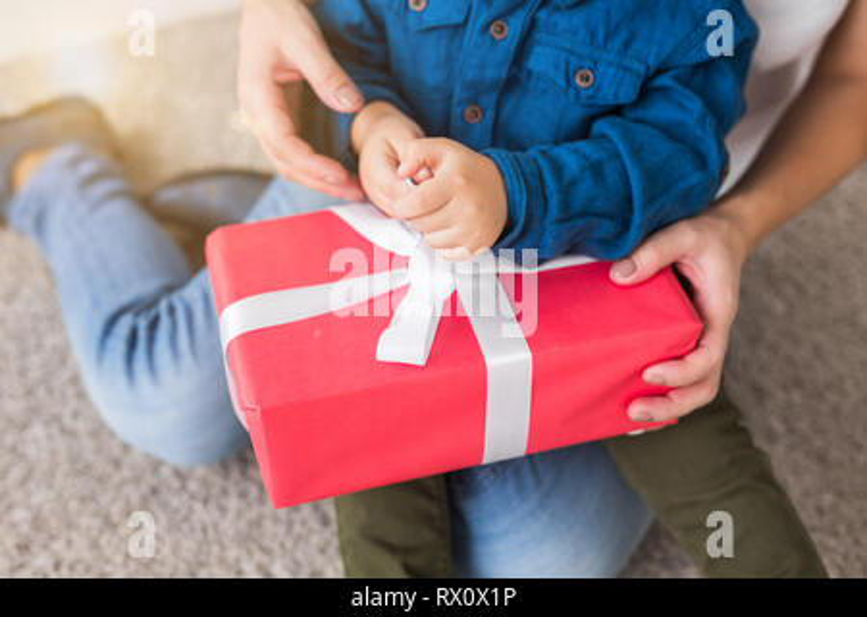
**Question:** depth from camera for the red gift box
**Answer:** The red gift box appears at a camera distance of 76.7 centimetres.

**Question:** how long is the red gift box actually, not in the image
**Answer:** The span of the red gift box along its longest direction is 31.0 centimetres.

